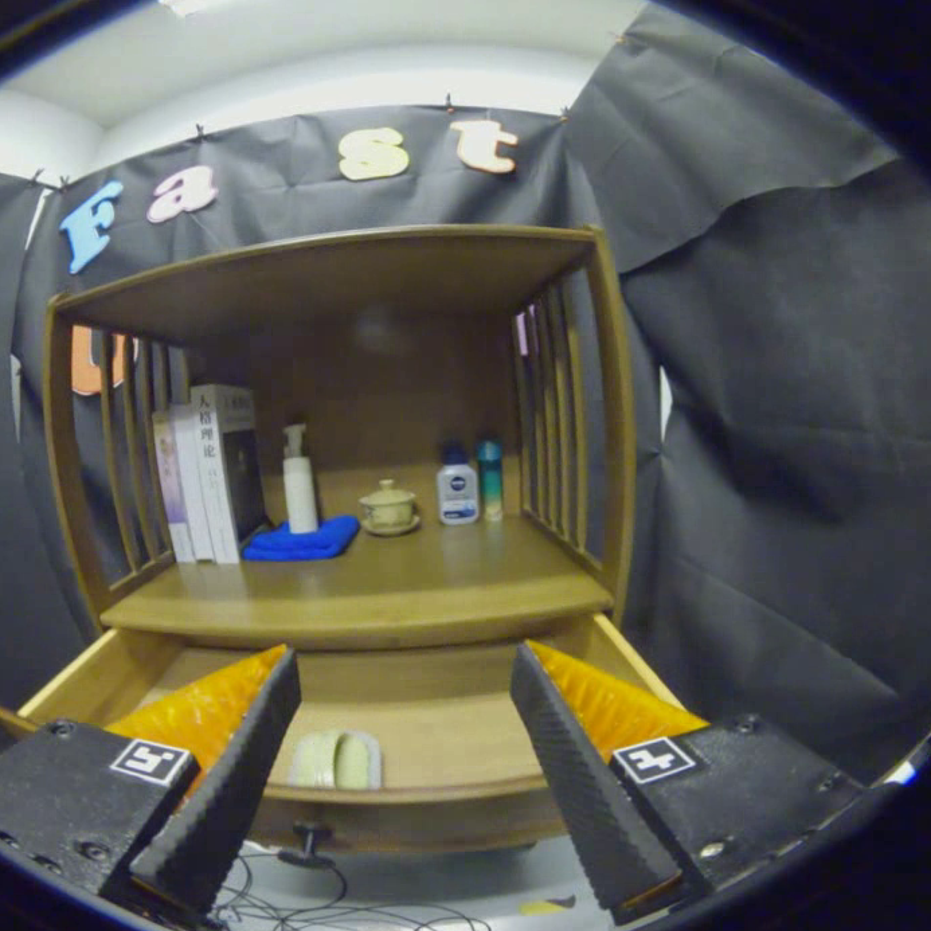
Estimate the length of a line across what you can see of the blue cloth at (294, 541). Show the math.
Physical span ≈ 16.0 cm
Endpoints: (244, 548), (355, 534)
Apparent span = √((355 - 244)² + (548 - 534)²) = 112 px
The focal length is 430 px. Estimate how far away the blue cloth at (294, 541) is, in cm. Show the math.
Distance from the camera = focal length × physical span / apparent span = 430 × 16.0 / 112 = 61.4 cm
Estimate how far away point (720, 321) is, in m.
0.621
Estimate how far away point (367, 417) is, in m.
0.683
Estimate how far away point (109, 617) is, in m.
0.362
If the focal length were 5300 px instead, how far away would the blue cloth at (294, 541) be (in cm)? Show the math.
Distance from the camera = focal length × physical span / apparent span = 5300 × 16.0 / 112 = 757.1 cm
